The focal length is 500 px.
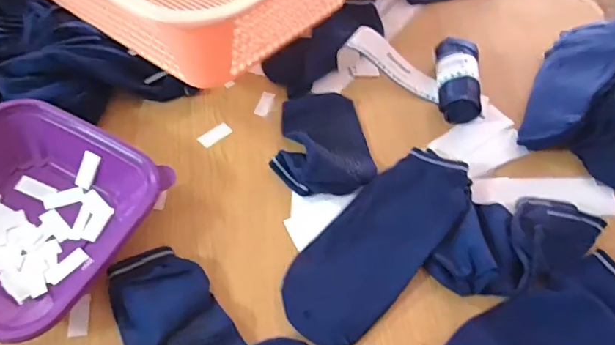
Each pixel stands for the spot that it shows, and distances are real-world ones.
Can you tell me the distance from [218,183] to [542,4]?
501mm

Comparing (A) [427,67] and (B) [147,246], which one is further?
(A) [427,67]

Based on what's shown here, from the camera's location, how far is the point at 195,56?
1.436ft

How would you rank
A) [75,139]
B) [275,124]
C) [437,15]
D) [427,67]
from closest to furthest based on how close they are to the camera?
[75,139] < [275,124] < [427,67] < [437,15]

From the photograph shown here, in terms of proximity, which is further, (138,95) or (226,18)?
(138,95)

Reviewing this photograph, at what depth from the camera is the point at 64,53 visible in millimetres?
500

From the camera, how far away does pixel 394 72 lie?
56.2cm

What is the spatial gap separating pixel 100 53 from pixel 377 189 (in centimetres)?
31.3

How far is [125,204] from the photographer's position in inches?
17.56

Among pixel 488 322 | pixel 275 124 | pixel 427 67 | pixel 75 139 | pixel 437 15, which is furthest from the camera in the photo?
pixel 437 15

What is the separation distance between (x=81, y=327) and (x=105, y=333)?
0.065 feet

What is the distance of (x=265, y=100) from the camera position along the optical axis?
1.790 ft

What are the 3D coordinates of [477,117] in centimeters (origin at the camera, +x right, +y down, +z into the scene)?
(18.5, -6.0, 54.2)

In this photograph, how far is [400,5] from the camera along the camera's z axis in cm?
64.8

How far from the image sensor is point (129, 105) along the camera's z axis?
1.725 ft

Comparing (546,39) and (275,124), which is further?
(546,39)

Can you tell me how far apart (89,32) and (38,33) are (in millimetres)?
49

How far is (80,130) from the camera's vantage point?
1.509ft

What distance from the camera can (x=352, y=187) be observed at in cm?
47.9

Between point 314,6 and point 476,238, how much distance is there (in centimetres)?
28.8

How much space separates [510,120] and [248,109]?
28.8cm

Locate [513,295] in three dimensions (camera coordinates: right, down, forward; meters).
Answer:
(0.174, 0.104, 0.420)

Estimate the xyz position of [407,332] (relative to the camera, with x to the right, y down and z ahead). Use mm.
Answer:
(83, 134, 415)
